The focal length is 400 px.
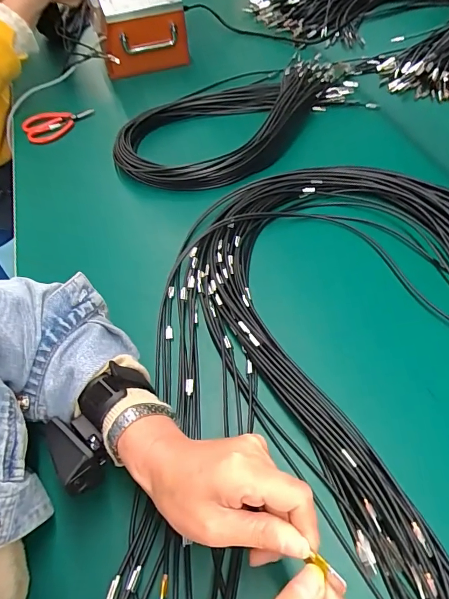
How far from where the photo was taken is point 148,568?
1.059ft

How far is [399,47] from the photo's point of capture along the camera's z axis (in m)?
0.79

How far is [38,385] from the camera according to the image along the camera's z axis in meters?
0.35

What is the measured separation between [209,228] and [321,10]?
2.512ft

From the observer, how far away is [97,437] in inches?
12.53

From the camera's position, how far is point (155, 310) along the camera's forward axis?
2.872 feet

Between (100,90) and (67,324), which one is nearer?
(67,324)

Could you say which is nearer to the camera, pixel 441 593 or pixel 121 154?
pixel 441 593

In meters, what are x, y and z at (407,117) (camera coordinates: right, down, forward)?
(0.332, -0.330, 0.719)

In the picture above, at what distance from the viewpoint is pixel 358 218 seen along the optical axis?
0.56m

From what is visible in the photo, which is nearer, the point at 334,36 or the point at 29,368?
the point at 29,368

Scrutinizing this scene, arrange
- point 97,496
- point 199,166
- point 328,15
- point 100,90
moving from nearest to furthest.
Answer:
point 97,496 → point 199,166 → point 100,90 → point 328,15

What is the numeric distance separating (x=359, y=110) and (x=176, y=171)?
379 millimetres

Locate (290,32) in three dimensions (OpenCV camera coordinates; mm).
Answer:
(151, -613, 913)

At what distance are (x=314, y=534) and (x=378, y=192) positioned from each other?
47.0 cm

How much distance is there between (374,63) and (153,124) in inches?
18.31

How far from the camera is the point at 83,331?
1.211 ft

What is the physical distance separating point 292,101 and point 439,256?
0.37m

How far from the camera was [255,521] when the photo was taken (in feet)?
0.76

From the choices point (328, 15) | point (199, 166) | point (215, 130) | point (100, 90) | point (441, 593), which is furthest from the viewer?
point (328, 15)

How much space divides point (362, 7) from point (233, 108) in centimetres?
53.2

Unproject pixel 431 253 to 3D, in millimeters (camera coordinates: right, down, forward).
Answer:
(261, -57, 502)

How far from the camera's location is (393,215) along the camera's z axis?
542mm
